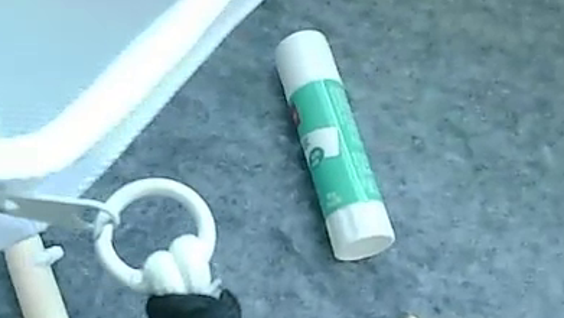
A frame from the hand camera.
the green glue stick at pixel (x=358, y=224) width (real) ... 19 mm.
